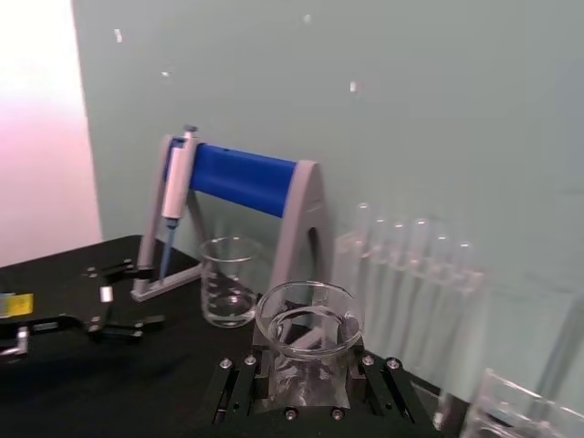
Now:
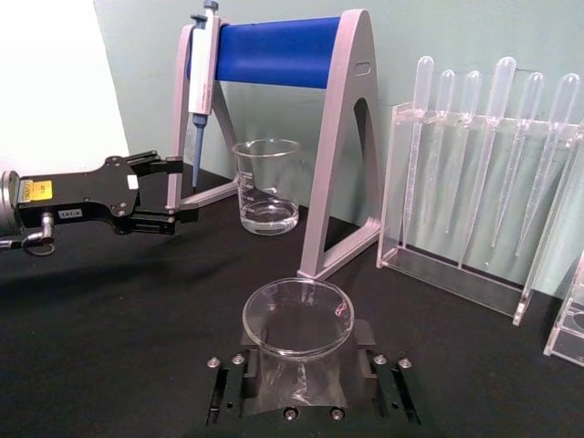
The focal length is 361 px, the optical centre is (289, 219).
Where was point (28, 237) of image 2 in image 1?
[3, 353]
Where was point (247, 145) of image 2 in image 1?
[214, 241]
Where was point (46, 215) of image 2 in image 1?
[22, 330]
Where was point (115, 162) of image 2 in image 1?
[92, 273]
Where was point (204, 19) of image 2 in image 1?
[183, 140]
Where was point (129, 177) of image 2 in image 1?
[103, 289]
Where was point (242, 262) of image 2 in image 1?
[200, 358]
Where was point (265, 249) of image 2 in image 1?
[223, 344]
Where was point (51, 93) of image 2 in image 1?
[28, 161]
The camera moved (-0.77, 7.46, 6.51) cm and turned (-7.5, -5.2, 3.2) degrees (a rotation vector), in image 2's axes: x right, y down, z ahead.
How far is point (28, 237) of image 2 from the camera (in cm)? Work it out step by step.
In image 1: (3, 353)
Lens distortion: small
Corrected for the turn = (3, 353) rotated by (7.5, 5.2, -3.2) degrees = (68, 308)
Parallax in y = 308 − 237 = 71 px
Pixels from centre = 308 − 219 = 89 px
Depth = (focal length × move down − pixels from centre × move ahead) ÷ parallax = (361 × 7.46 − 89 × 6.51) ÷ 71 = (2693.06 − 579.39) ÷ 71 = 2113.67 ÷ 71 = 29.8 cm
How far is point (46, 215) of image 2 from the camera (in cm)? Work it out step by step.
In image 1: (22, 330)
Lens distortion: small
Corrected for the turn = (22, 330) rotated by (7.5, 5.2, -3.2) degrees = (82, 288)
Parallax in y = 288 − 215 = 73 px
Pixels from centre = 288 − 219 = 69 px
Depth = (focal length × move down − pixels from centre × move ahead) ÷ parallax = (361 × 7.46 − 69 × 6.51) ÷ 73 = (2693.06 − 449.19) ÷ 73 = 2243.87 ÷ 73 = 30.7 cm
